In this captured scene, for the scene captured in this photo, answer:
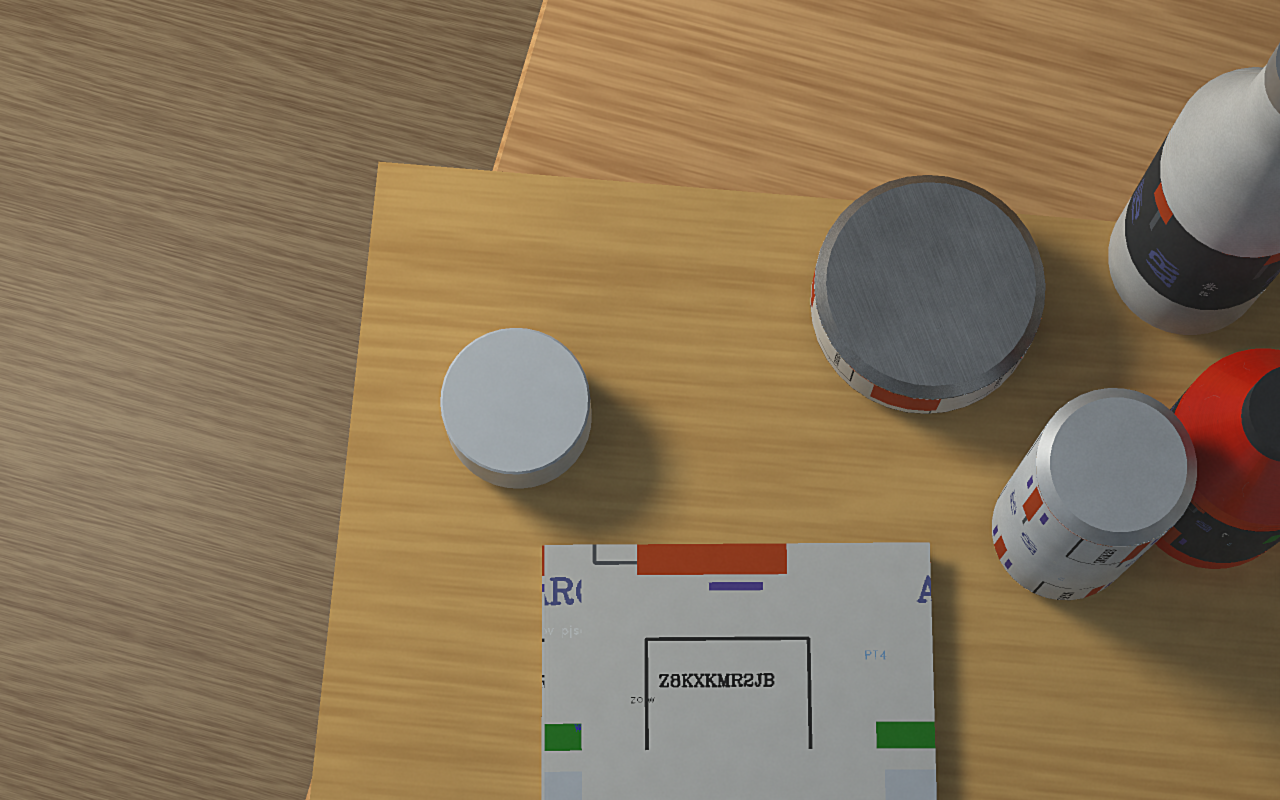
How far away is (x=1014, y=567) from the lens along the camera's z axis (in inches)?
41.89

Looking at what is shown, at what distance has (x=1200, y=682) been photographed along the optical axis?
1.08 m

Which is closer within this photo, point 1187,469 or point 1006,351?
point 1187,469

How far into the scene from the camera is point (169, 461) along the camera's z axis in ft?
6.13

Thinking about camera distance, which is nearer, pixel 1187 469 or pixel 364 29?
pixel 1187 469

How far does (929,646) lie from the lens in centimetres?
106.9

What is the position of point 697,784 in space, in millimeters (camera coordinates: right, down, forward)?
(21, 139, 1059)

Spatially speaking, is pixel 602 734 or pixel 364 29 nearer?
pixel 602 734

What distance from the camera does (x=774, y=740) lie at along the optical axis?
1062 mm

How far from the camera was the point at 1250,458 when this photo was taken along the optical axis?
0.97 m

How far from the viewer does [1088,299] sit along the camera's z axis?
1.11 meters

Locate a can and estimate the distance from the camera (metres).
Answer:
(1094, 493), 0.955 metres

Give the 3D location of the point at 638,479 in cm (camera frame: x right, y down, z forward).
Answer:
(-0.1, 3.0, 109.2)

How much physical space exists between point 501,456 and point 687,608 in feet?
0.29

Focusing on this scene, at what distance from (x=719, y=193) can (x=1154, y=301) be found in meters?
0.17

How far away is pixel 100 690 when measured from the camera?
6.027 feet

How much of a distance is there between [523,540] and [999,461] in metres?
0.18

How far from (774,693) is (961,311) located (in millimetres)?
155
